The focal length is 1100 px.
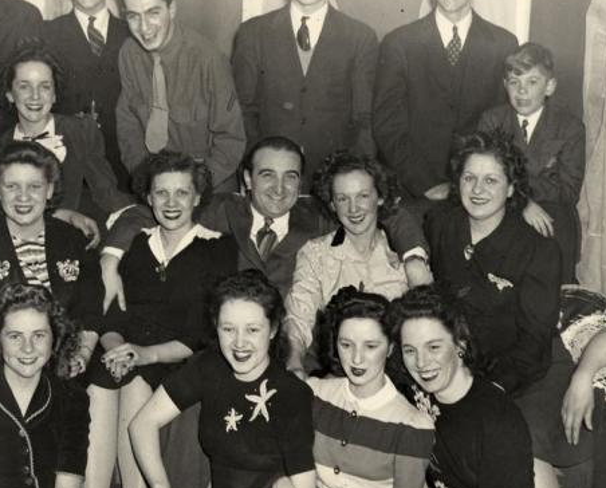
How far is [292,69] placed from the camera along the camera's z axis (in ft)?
10.3

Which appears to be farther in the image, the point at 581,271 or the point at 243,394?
the point at 581,271

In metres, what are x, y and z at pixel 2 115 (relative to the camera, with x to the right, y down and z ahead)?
(-0.84, -0.36, 3.03)

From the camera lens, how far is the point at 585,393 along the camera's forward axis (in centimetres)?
287

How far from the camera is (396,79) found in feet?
10.3

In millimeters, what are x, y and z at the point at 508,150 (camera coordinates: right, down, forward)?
(559, -254, 3001)

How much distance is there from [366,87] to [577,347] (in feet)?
3.05

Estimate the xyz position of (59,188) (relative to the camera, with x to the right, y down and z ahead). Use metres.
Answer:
(-0.66, -0.15, 2.97)

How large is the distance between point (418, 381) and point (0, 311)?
1.05m

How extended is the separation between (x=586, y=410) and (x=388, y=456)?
0.57 metres

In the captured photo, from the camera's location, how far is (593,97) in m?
3.11

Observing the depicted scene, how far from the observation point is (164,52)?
3.07 meters

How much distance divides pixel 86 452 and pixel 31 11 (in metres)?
1.23

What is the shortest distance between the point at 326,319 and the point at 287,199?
44 centimetres

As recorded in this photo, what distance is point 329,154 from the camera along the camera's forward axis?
3.12m

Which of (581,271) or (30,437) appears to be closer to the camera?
(30,437)

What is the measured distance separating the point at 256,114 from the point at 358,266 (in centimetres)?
54

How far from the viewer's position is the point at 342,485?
2682 millimetres

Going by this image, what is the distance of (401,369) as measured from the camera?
2790 millimetres

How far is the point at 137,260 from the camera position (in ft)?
9.78
